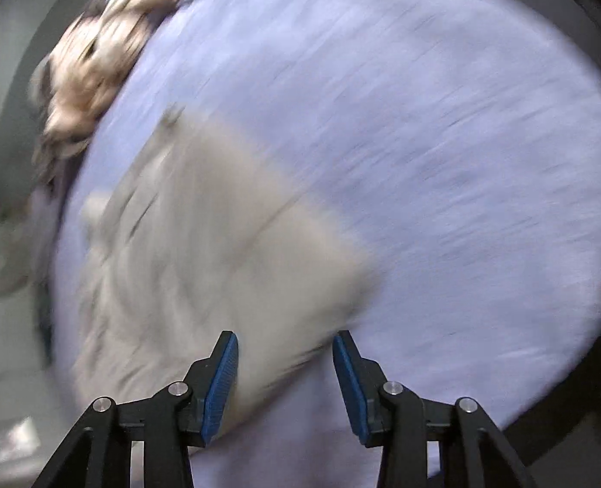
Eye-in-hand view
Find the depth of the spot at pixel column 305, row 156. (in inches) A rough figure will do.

8 inches

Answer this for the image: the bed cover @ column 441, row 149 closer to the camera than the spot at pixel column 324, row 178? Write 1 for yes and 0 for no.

1

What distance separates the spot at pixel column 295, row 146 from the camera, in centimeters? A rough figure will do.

21 centimeters

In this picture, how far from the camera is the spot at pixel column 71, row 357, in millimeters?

543 millimeters

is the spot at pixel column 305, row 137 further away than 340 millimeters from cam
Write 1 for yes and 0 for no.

0

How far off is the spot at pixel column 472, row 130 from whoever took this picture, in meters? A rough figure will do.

0.14 meters

